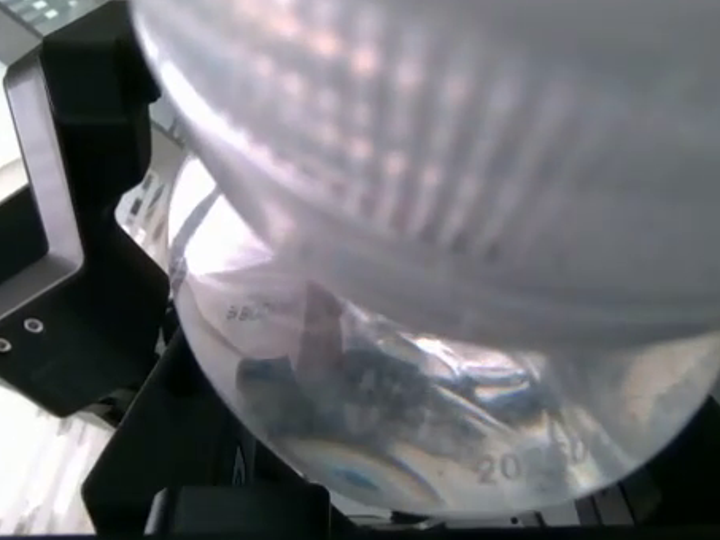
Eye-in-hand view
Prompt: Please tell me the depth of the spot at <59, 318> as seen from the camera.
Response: Roughly 23.9 cm.

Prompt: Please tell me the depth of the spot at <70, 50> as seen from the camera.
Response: Roughly 15.3 cm.

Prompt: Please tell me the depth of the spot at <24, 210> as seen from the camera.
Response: Roughly 21.6 cm.

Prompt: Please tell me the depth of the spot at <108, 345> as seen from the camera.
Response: Roughly 25.2 cm.

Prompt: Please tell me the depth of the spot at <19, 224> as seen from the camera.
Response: Roughly 21.9 cm.

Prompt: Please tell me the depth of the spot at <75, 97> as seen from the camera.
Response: Roughly 17.2 cm.

